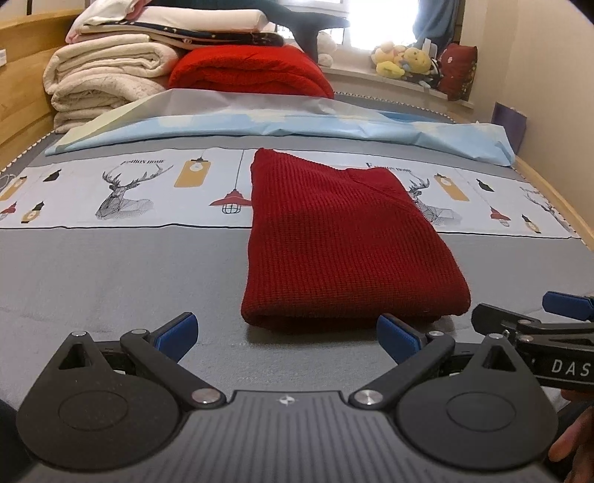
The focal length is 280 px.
Compared with the spot at pixel [393, 26], is the dark red knitted garment @ [342, 242] closer to the camera? Reply YES or NO. YES
Tell me the distance from the camera to the spot at pixel [358, 109]. Use a full sentence. The distance from the camera to the spot at pixel [358, 109] is 89.5 cm.
Looking at this photo, what's the depth of the spot at pixel [181, 311]? Use a full sentence. The distance between the lens and the spot at pixel [181, 311] is 30.6 cm.
Please tell me the depth of the spot at pixel [207, 263] as seen from the camera. Use a full sentence. Relative to the camera, the spot at pixel [207, 263] sits at a depth of 36.5 cm.
Of the spot at pixel [148, 294] and the spot at pixel [498, 224], which lies nearer to the camera? Use a full sentence. In the depth comparison of the spot at pixel [148, 294] and the spot at pixel [498, 224], the closer one is the spot at pixel [148, 294].
Please tell me the depth of the spot at pixel [450, 366] as seen from the camera. Use a full sentence. The z-distance from the camera to the spot at pixel [450, 366] is 8.0 cm.
